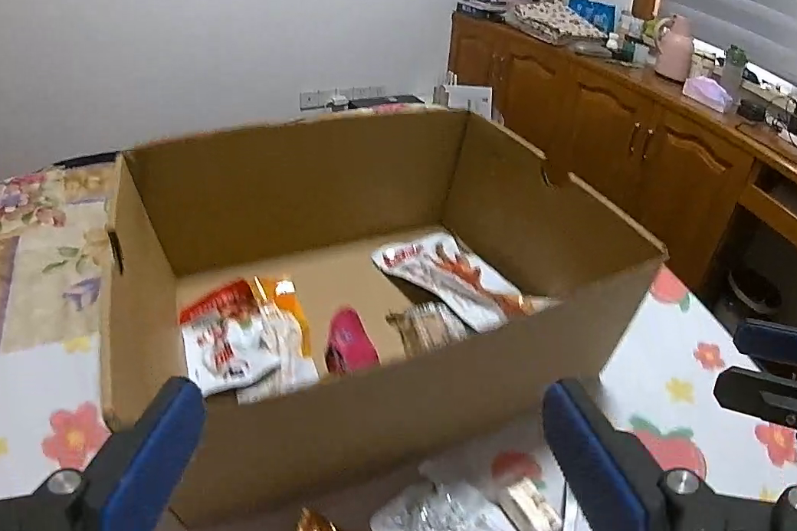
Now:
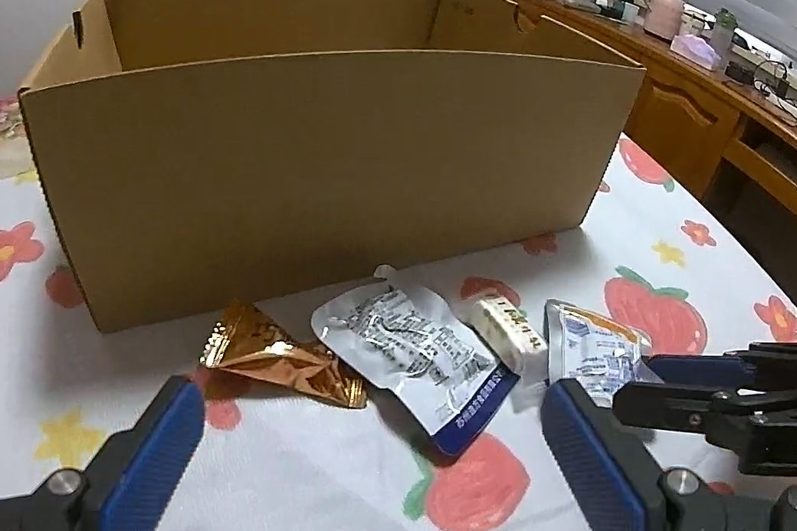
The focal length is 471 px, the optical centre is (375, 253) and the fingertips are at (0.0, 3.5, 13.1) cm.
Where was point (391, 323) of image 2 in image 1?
[435, 522]
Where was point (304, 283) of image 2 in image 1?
[360, 478]
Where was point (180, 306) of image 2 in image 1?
[253, 504]
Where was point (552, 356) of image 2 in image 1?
[566, 528]
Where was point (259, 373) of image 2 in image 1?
out of view
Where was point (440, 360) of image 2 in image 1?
out of view
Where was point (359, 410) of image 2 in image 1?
out of view
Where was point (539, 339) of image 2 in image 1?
[555, 518]
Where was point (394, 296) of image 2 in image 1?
[437, 495]
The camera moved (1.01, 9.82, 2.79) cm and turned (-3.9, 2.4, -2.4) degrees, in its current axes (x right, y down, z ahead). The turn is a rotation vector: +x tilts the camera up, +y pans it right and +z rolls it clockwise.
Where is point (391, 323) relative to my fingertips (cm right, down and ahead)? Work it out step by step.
In image 1: (435, 522)
Lens distortion: too large to triangulate
Depth ≈ 19.9 cm
Right of the camera = (x - centre x) × depth / focal length = (391 - 375) × 19.9 / 471 = 0.7 cm
Down from the camera = (y - centre y) × depth / focal length = (323 - 253) × 19.9 / 471 = 3.0 cm
From the fingertips = (right, down, depth) - fingertips = (0.7, 3.0, 19.9) - (0.0, 3.5, 13.1) = (0.7, -0.5, 6.8) cm
Between the fingers? no
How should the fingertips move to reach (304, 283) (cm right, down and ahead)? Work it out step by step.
In image 1: (360, 478)
Lens distortion: too large to triangulate
Depth ≈ 22.8 cm
Right of the camera = (x - centre x) × depth / focal length = (304 - 375) × 22.8 / 471 = -3.4 cm
Down from the camera = (y - centre y) × depth / focal length = (283 - 253) × 22.8 / 471 = 1.5 cm
From the fingertips = (right, down, depth) - fingertips = (-3.4, 1.5, 22.8) - (0.0, 3.5, 13.1) = (-3.4, -2.0, 9.7) cm
Between the fingers? no
